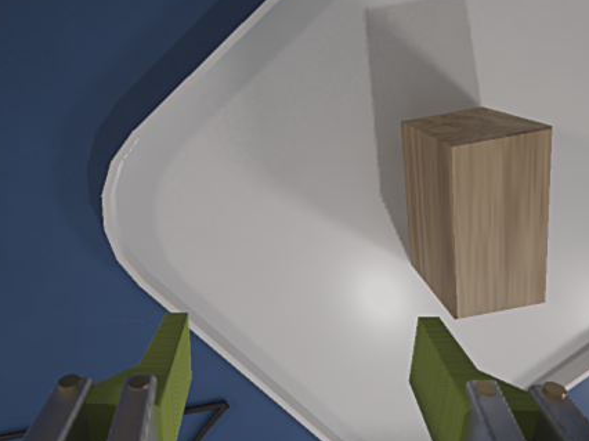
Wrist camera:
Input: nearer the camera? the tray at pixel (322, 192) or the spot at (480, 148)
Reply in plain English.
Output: Between the tray at pixel (322, 192) and the spot at (480, 148), the one more in the foreground is the spot at (480, 148).
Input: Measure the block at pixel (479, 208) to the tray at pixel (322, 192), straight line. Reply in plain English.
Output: The block at pixel (479, 208) and the tray at pixel (322, 192) are 83 millimetres apart.
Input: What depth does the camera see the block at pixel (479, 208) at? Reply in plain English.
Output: The z-distance from the camera to the block at pixel (479, 208) is 213 millimetres.
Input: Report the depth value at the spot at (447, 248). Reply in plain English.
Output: The camera depth at the spot at (447, 248) is 225 millimetres.
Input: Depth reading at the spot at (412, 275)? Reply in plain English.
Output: Measured from the camera, the spot at (412, 275) is 292 millimetres away.
